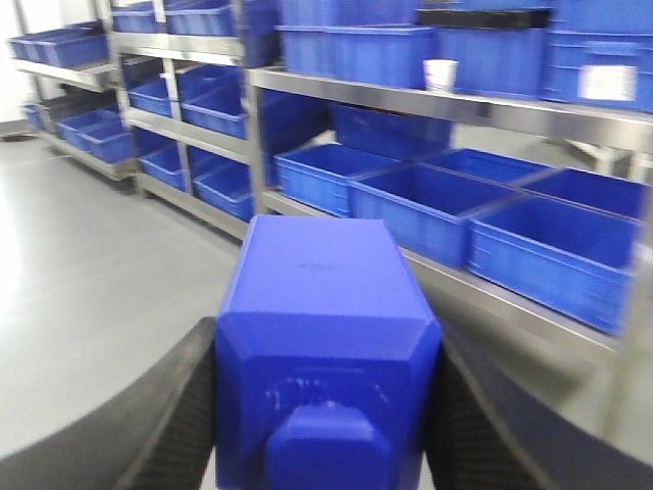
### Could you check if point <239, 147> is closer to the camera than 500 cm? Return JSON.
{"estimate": true}

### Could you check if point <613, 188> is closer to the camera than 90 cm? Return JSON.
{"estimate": false}

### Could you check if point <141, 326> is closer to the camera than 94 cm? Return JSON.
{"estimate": false}

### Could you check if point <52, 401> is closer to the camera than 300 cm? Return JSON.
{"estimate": true}

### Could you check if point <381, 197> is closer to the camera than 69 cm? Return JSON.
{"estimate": false}

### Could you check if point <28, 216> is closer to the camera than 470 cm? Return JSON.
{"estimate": true}

